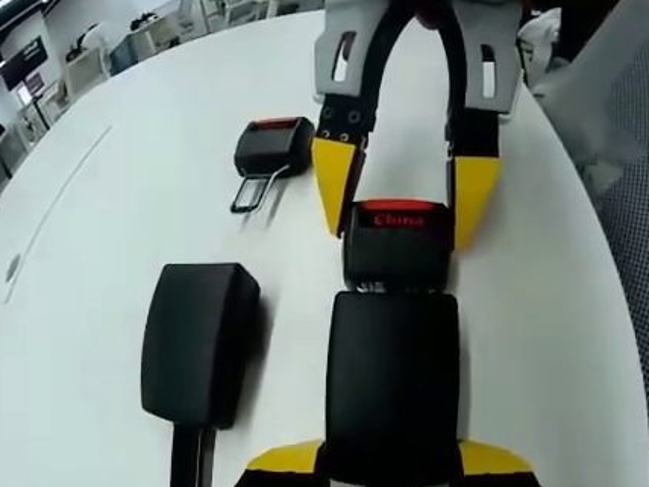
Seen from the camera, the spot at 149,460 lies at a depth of 12.3 centimetres.
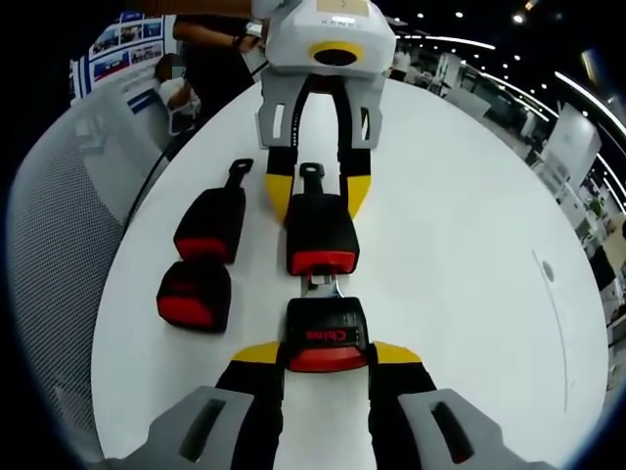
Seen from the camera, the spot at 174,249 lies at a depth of 16.5 centimetres.
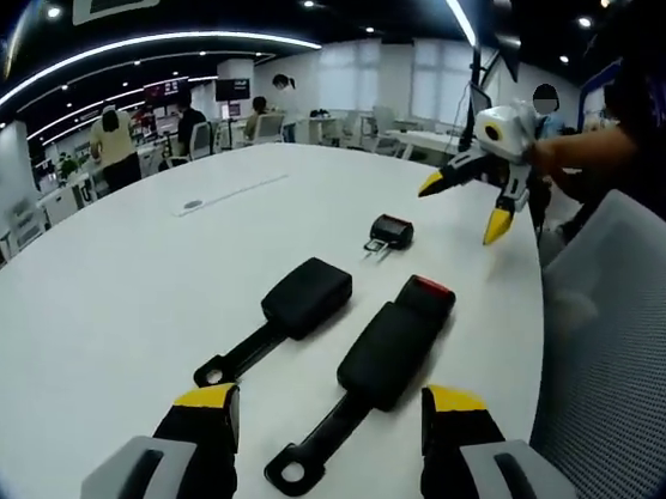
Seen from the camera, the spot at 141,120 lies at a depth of 363.5 centimetres.
